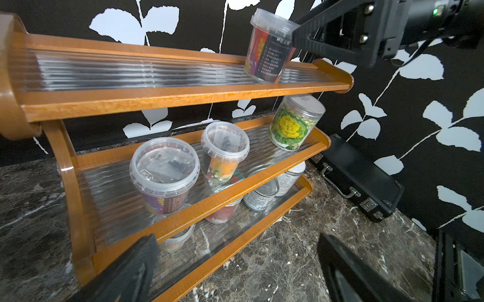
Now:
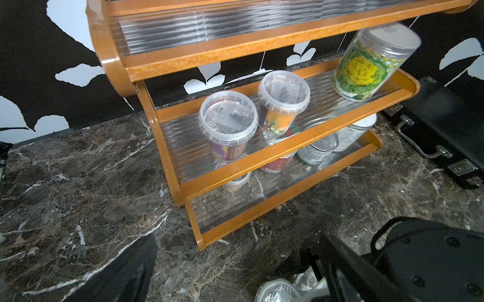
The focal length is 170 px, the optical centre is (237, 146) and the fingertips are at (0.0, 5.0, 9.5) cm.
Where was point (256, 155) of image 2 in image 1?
[199, 205]
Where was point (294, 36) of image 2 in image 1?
[230, 94]
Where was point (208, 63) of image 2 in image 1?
[142, 108]
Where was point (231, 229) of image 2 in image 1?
out of view
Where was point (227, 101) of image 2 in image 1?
[167, 148]
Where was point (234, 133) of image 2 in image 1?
[172, 182]
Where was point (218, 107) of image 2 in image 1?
[156, 154]
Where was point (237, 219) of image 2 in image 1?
[176, 288]
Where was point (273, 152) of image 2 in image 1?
[217, 201]
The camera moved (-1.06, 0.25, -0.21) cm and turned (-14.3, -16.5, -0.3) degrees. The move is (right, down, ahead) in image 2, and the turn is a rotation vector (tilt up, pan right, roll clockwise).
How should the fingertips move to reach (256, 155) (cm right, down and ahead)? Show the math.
In image 1: (199, 205)
Lens distortion: small
With the camera's turn undone = (199, 205) rotated by (14.3, 16.5, 0.3) degrees = (249, 159)
Shift in x = 249 - 256 = -7 px, too small to triangulate
Depth ≈ 24.2 cm
Right of the camera = (x - centre x) × depth / focal length = (256 - 237) × 24.2 / 170 = 2.7 cm
Down from the camera = (y - centre y) × depth / focal length = (155 - 146) × 24.2 / 170 = 1.3 cm
Offset = (right, down, depth) - fingertips = (2.7, 1.3, 24.2) - (0.0, 5.0, 9.5) = (2.7, -3.7, 14.7) cm
Between the fingers? no
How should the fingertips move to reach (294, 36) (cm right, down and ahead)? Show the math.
In image 1: (230, 94)
Lens distortion: small, but non-square pixels can throw off triangulation
Depth ≈ 15.1 cm
Right of the camera ≈ 5.1 cm
Down from the camera ≈ -9.2 cm
Offset = (right, down, depth) - fingertips = (5.1, -9.2, 15.1) - (0.0, 5.0, 9.5) = (5.1, -14.2, 5.6) cm
Between the fingers? no
